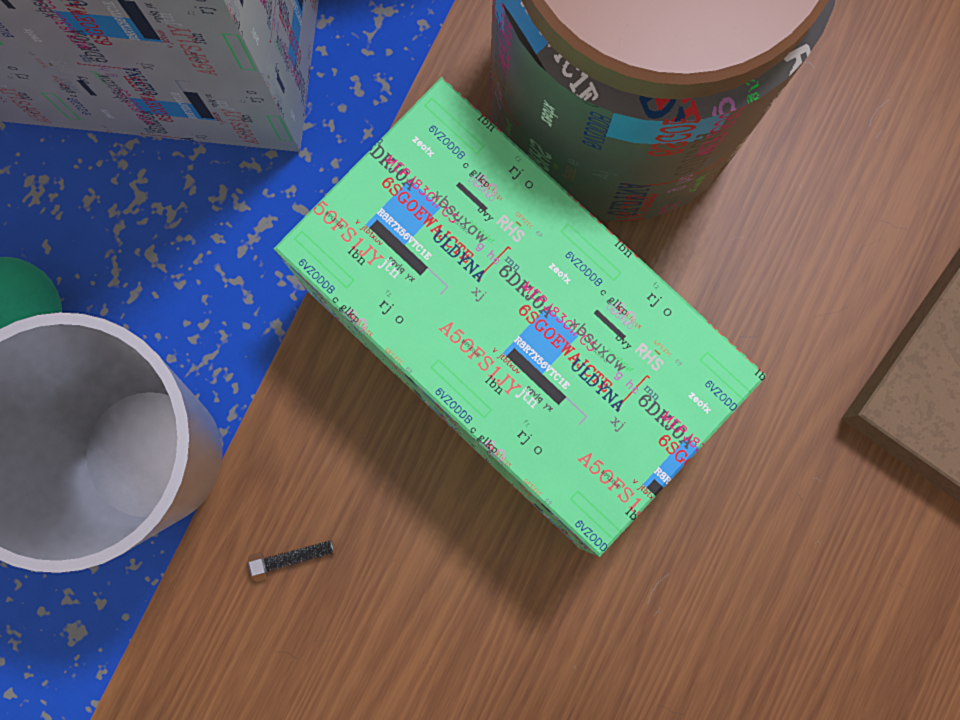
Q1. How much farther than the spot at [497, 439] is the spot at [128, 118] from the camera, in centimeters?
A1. ~6.5 cm

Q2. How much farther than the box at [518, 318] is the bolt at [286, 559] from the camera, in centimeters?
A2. ~6.0 cm

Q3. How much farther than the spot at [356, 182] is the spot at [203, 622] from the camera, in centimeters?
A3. ~5.9 cm

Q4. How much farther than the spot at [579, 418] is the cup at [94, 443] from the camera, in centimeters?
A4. ~6.9 cm

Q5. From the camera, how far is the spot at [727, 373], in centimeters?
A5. ~35.7 cm

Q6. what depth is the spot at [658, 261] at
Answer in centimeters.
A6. ~43.5 cm

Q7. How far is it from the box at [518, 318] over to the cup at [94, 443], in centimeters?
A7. ~15.7 cm

